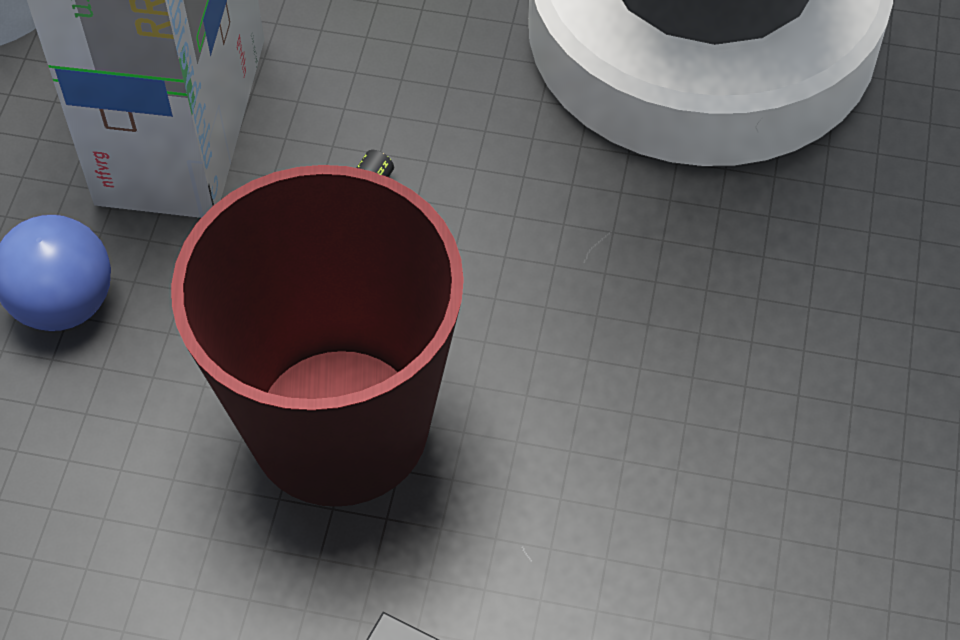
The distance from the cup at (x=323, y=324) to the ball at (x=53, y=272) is 8 cm.
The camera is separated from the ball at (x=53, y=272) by 51 cm.
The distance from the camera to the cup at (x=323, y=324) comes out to 52 cm.
